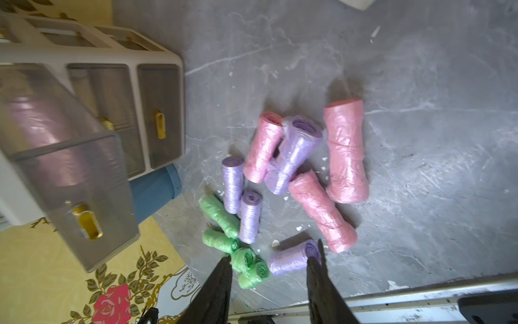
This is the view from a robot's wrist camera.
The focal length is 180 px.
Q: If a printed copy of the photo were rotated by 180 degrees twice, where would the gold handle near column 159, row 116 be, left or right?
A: left
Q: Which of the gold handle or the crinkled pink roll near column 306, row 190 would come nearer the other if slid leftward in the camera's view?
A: the crinkled pink roll
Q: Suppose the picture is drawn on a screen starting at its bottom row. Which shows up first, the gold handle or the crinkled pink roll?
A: the crinkled pink roll
